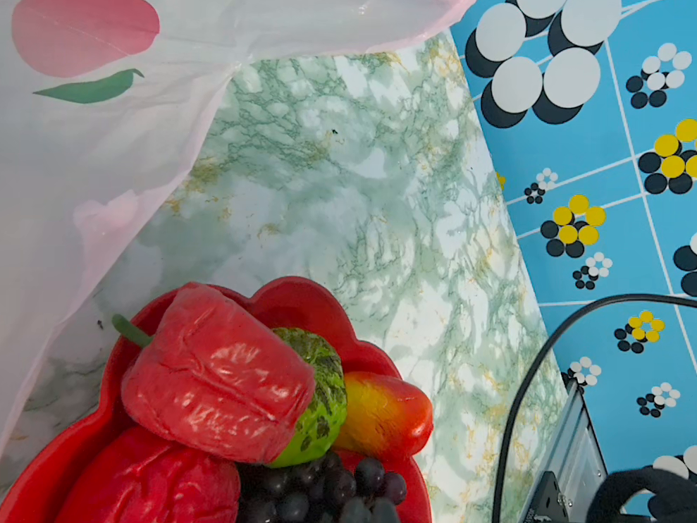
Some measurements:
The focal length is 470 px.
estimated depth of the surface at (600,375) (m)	0.752
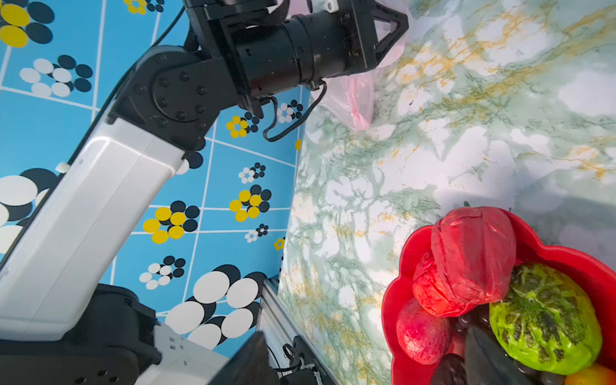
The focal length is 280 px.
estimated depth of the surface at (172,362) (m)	0.365
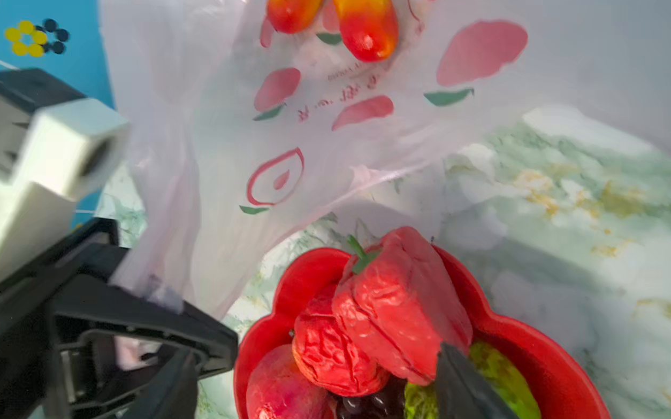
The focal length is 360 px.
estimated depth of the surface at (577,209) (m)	0.238
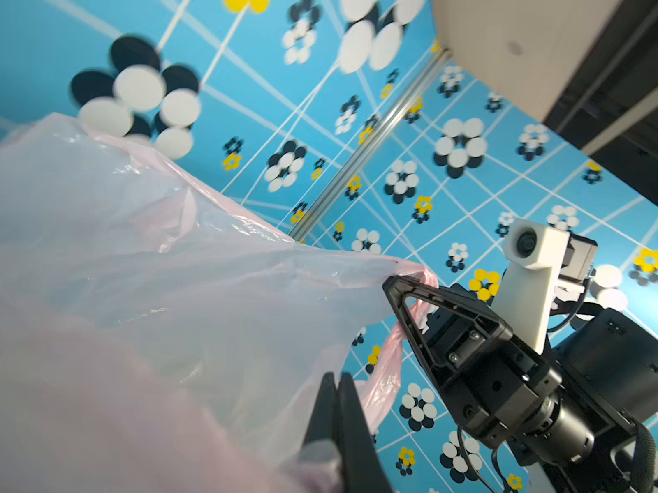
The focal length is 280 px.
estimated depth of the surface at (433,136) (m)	0.728
